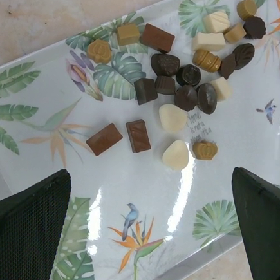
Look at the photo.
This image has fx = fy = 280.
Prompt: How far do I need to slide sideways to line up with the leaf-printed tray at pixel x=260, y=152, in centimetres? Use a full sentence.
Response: Seen from the wrist camera, the leaf-printed tray at pixel x=260, y=152 is offset from the fingertips by 14.5cm right.

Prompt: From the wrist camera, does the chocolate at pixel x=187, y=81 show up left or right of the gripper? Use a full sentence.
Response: For alignment with the chocolate at pixel x=187, y=81, the direction of travel is right.

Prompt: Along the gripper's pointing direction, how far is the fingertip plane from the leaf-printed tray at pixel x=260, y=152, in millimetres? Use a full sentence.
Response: Looking down the gripper's axis, the fingertips are behind the leaf-printed tray at pixel x=260, y=152 by 144mm.

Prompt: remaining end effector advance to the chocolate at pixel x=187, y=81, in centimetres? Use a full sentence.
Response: The along-axis distance from the fingertips to the chocolate at pixel x=187, y=81 works out to 18.0cm.

